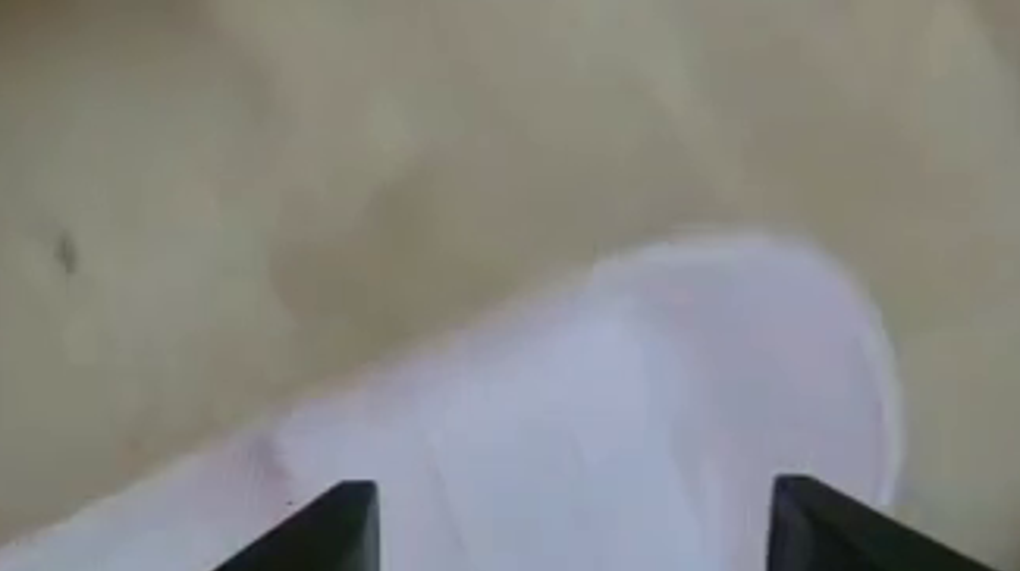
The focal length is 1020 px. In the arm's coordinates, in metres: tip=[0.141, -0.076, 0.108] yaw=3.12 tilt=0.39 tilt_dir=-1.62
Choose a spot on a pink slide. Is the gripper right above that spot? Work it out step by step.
Pink slide: at (575, 440)
Where the gripper would land: (510, 442)
Error right in the image ≈ 0.013 m
Error up in the image ≈ 0.001 m
Image right, in the arm's axes = (cos(yaw), sin(yaw)) = (cos(3.12), sin(3.12)) = (-1.000, 0.022)
Image up, in the arm's axes = (-sin(yaw), cos(yaw)) = (-0.022, -1.000)
Move = error right × image right + error up × image up = 0.013 × (-1.000, 0.022) + 0.001 × (-0.022, -1.000) = (-0.013, -0.001) m
Target = tip + move = (0.141, -0.076) + (-0.013, -0.001) = (0.128, -0.077) m
Length of the move = √((-0.013)² + (-0.001)²) = 0.013 m
Lined up (within 0.02 m)? 0.013 < 0.02, so yes
